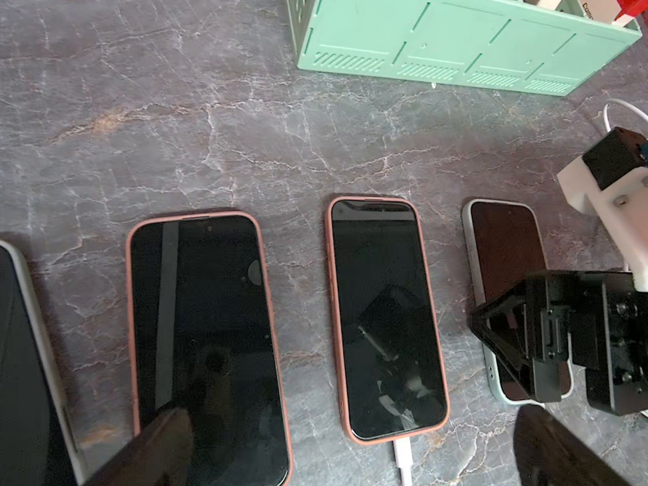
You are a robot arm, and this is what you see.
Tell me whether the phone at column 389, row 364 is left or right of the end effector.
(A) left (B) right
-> B
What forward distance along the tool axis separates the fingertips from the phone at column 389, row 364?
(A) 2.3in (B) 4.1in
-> B
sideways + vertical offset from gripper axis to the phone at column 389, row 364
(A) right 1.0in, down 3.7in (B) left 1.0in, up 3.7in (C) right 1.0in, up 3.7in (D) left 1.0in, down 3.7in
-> A
